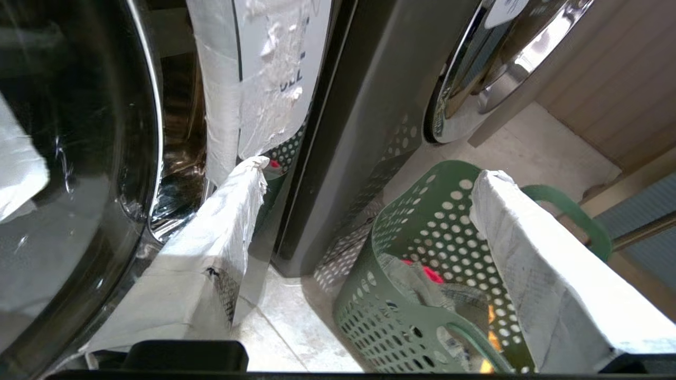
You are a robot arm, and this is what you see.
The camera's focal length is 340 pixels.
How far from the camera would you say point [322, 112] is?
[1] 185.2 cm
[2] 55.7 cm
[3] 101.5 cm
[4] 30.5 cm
[4] 30.5 cm
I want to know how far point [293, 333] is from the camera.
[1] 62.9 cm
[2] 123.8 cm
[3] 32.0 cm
[1] 62.9 cm
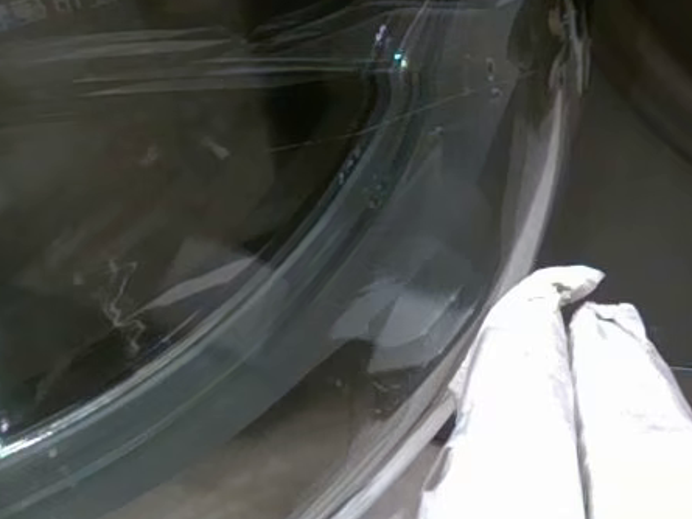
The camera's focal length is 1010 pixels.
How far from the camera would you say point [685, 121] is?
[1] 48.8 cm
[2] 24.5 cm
[1] 48.8 cm
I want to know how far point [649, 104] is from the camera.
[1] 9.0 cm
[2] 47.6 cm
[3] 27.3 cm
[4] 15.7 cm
[2] 47.6 cm
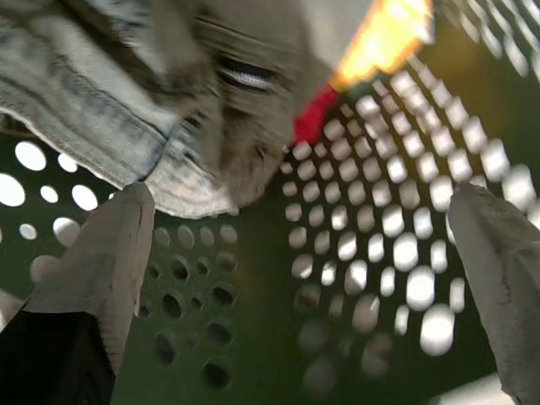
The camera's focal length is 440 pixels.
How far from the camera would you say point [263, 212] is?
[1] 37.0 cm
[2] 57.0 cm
[1] 37.0 cm
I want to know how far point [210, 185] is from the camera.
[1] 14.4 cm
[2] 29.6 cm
[2] 29.6 cm
